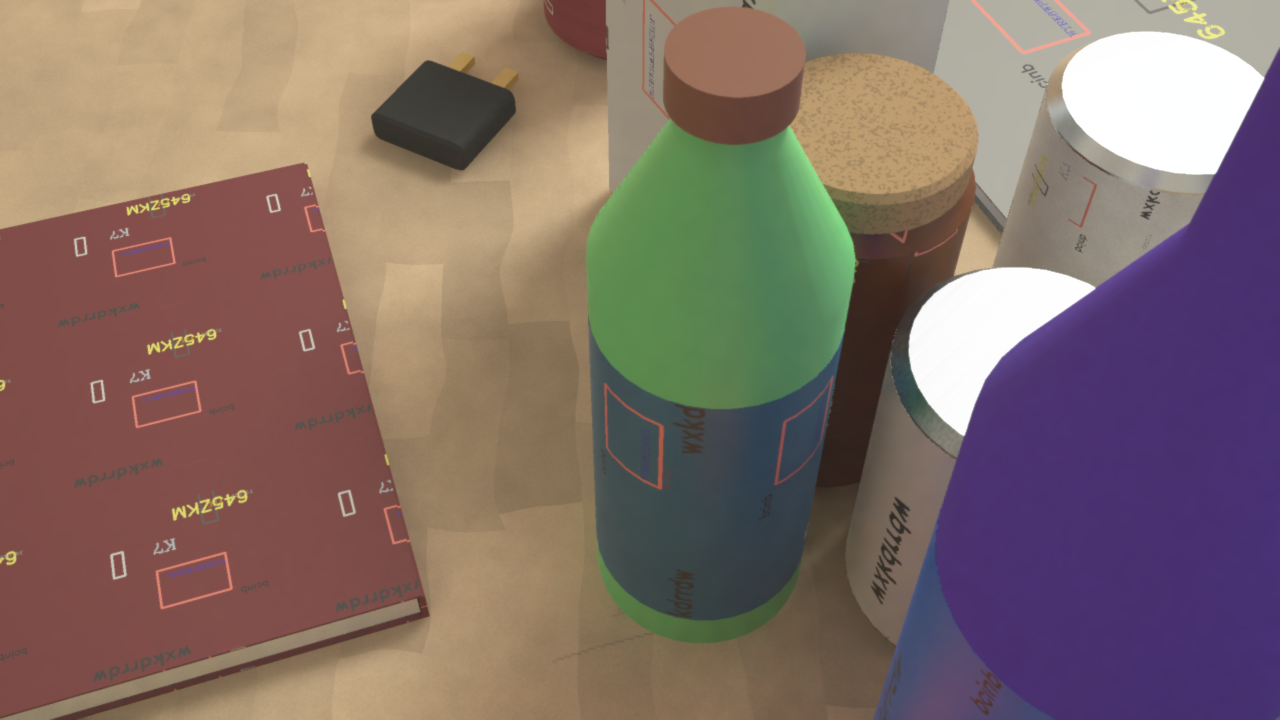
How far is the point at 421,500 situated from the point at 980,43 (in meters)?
0.319

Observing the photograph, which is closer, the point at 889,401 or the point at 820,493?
the point at 889,401

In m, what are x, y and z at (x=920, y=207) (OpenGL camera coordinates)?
(0.074, 0.040, -0.366)

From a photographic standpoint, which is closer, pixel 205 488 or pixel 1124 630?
pixel 1124 630

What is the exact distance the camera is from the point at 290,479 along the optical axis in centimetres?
45.2

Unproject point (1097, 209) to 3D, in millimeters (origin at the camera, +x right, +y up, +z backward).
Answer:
(140, 46, -423)

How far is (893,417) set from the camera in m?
0.367

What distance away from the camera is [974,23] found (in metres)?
0.610

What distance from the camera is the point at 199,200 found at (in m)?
0.532

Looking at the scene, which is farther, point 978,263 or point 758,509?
point 978,263

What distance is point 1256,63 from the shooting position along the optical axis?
0.594 metres

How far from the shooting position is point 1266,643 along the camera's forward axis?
223 mm

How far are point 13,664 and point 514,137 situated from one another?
28.1cm

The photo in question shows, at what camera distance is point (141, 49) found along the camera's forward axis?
61.1 centimetres

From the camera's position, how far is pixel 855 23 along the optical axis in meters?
0.407

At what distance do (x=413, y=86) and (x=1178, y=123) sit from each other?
0.993 ft

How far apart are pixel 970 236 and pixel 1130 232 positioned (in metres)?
0.121
